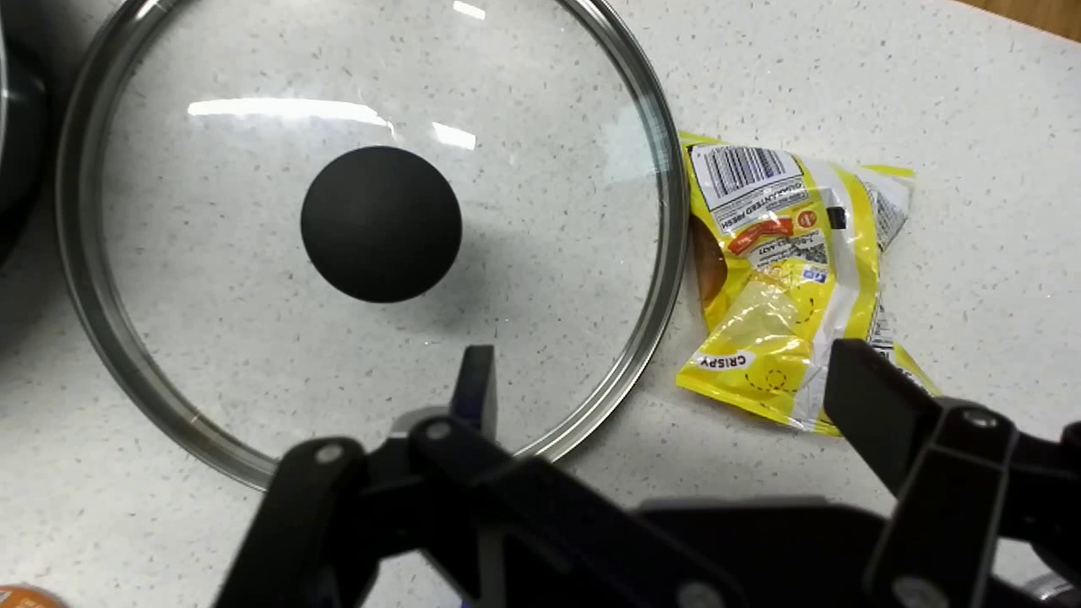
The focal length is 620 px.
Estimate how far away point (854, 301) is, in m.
0.263
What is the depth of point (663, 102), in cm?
29.0
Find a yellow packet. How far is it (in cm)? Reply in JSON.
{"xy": [776, 295], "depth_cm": 27.8}
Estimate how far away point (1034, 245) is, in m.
0.349
